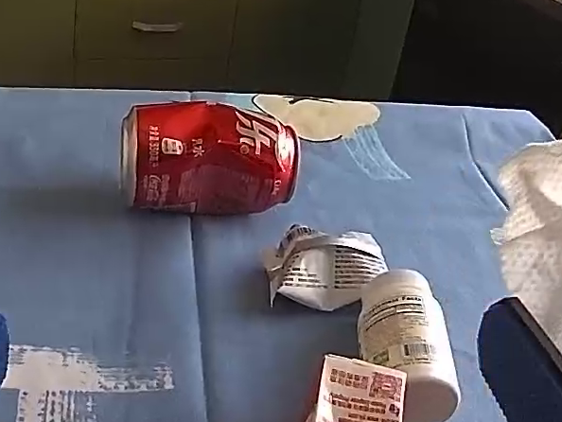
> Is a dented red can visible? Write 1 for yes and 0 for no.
1
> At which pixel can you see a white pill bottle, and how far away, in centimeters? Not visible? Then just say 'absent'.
(412, 345), 25 cm
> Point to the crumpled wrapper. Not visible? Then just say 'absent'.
(318, 270)
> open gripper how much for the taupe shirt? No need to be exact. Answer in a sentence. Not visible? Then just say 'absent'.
absent
